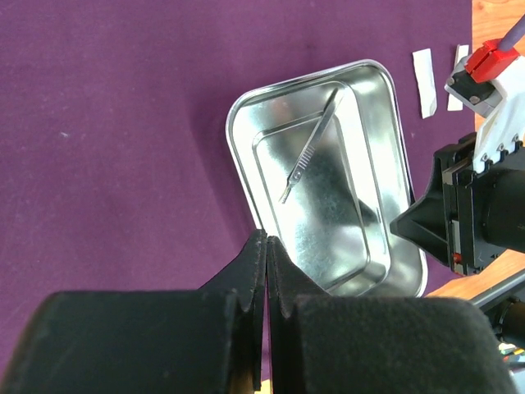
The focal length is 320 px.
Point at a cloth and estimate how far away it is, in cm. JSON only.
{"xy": [123, 196], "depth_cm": 23.9}
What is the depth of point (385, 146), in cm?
31.1
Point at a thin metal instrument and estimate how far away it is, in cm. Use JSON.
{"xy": [308, 149], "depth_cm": 29.8}
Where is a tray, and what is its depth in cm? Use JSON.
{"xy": [330, 225], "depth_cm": 32.0}
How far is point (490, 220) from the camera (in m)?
0.218
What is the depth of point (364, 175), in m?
0.330
